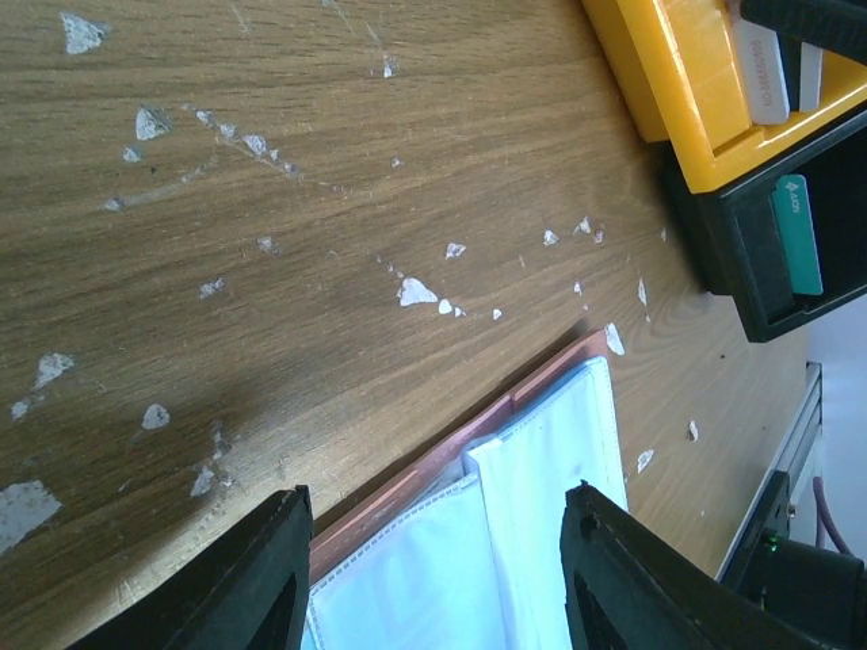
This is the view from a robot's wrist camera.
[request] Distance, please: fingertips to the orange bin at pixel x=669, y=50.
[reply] Distance is 16.9 centimetres.
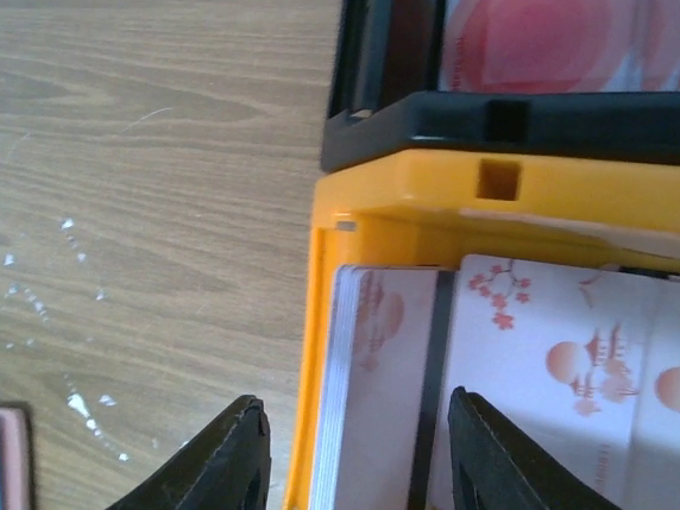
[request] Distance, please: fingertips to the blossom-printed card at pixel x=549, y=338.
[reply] Distance is 6.6 centimetres.
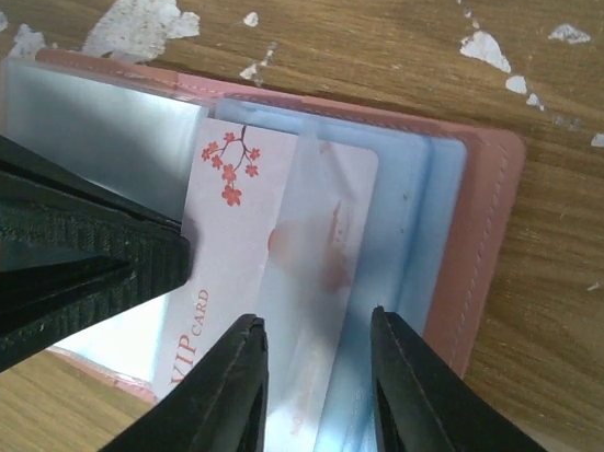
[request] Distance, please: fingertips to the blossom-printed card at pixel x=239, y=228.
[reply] Distance is 3.9 centimetres.
